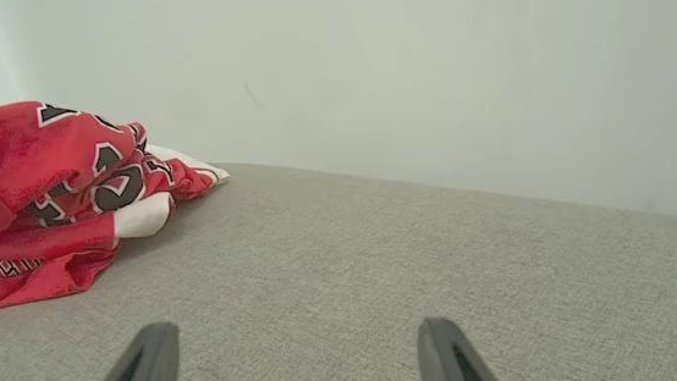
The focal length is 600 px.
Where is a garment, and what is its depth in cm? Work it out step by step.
Position in the image: (6, 188)
Endpoints: (12, 304), (26, 102)
Span in pixels = √((26 − 12)² + (304 − 102)²) = 202 px
Actual span ≈ 12.3 cm
Depth = focal length × actual span ÷ span in pixels = 600 × 12.3 ÷ 202 = 36.5 cm
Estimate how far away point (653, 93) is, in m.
0.478
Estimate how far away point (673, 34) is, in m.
0.451
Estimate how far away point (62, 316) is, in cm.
34.2
